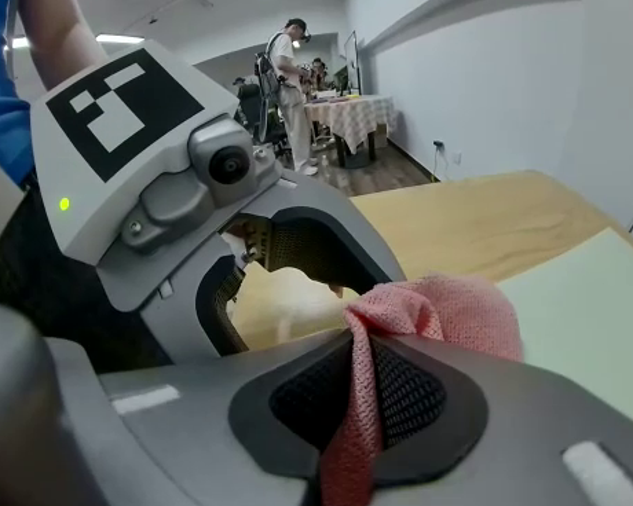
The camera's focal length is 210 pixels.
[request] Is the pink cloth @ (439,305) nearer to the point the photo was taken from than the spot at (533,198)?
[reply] yes
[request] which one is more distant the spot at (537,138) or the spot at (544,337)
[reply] spot at (537,138)
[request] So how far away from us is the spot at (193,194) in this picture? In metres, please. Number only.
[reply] 0.081
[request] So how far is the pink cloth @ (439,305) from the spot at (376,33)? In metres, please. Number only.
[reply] 3.009
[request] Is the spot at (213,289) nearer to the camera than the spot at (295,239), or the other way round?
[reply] spot at (213,289)
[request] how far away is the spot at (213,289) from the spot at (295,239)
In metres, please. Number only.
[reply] 0.055
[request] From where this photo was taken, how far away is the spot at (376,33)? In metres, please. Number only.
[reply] 1.562
